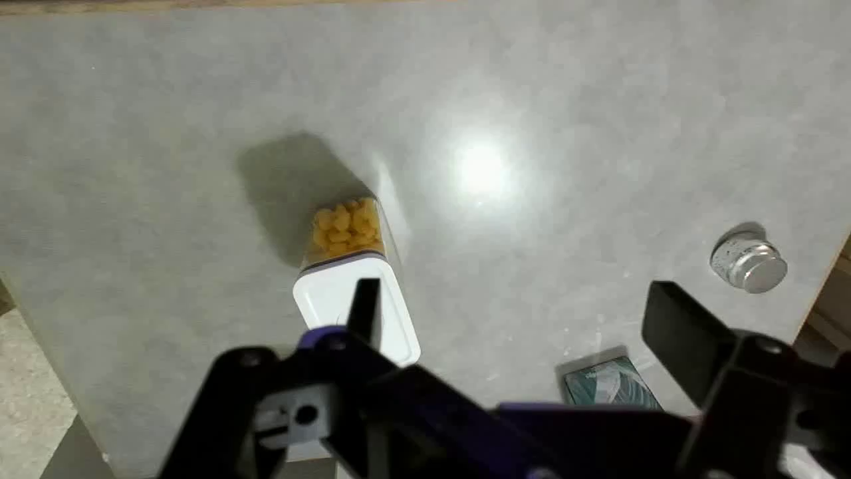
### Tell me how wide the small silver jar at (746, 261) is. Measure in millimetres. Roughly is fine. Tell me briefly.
About 98 millimeters, judging by the image.

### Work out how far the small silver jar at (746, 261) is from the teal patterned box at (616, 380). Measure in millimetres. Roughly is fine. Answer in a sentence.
I get 274 millimeters.

